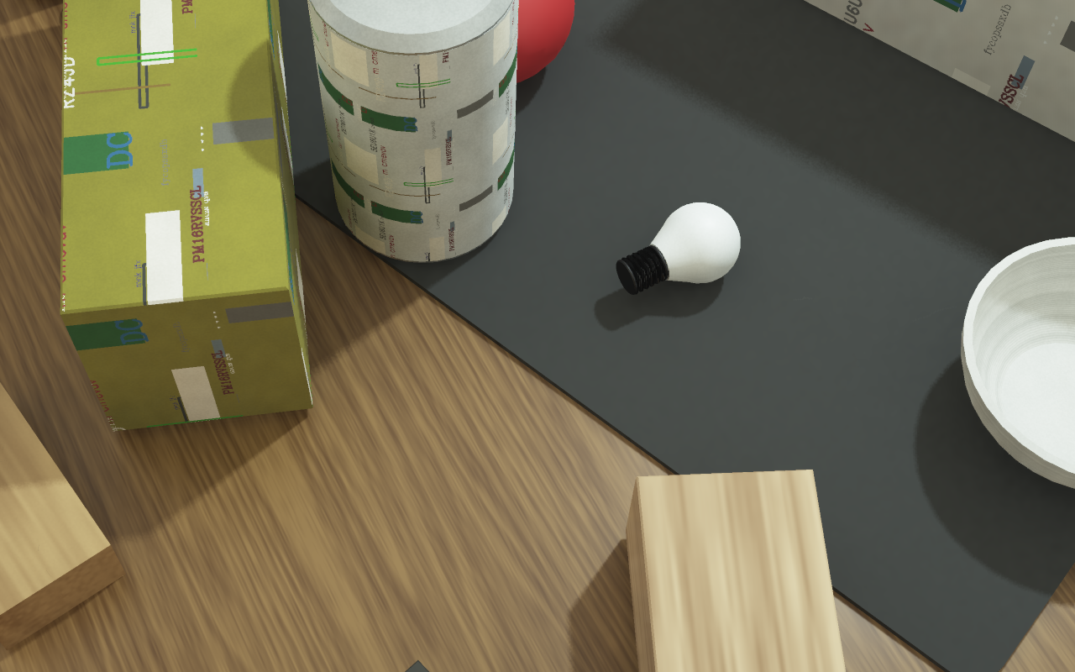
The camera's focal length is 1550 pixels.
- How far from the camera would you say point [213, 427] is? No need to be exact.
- Approximately 21in.
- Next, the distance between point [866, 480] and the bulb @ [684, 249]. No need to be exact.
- Just about 4in.
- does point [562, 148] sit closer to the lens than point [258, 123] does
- no
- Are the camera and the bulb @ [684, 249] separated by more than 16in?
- yes
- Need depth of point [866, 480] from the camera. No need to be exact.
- Maybe 21in.
